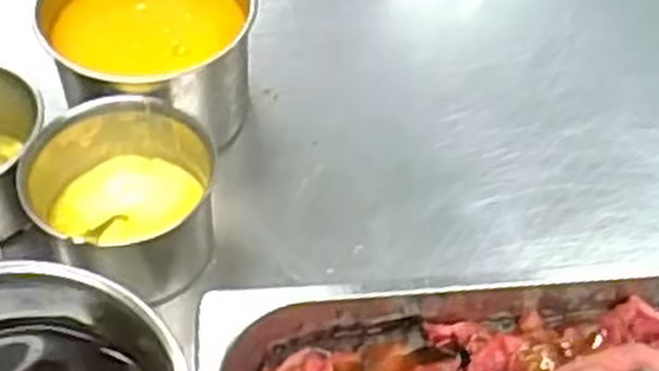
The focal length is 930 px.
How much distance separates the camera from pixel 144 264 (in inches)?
28.98

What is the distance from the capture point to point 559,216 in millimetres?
811

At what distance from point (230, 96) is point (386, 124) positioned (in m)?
0.152

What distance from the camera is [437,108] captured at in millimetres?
910

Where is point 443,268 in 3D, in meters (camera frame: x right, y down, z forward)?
(0.094, 0.069, 0.769)

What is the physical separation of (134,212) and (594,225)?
0.391m

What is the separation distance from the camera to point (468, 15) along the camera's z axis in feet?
3.315

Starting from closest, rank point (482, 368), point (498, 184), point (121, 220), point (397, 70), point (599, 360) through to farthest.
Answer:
point (599, 360) → point (482, 368) → point (121, 220) → point (498, 184) → point (397, 70)

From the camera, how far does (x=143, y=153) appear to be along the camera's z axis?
2.571 ft

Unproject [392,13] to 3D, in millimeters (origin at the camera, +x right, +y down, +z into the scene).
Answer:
(69, -187, 1010)

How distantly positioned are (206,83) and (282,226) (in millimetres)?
140

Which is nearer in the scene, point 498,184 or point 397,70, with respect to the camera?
point 498,184

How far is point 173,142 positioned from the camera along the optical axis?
2.540 feet

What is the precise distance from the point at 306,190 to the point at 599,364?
413mm

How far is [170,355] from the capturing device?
18.39 inches

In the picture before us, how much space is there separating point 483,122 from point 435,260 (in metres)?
0.182

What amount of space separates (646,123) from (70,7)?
0.547 m

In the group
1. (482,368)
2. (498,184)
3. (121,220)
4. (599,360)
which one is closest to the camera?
(599,360)

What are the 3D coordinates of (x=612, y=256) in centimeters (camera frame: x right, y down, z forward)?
(24.2, 6.1, 78.6)

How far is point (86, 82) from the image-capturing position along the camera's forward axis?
0.775m

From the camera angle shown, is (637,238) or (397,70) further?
(397,70)

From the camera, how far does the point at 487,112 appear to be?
904mm

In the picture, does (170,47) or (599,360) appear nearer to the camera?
(599,360)
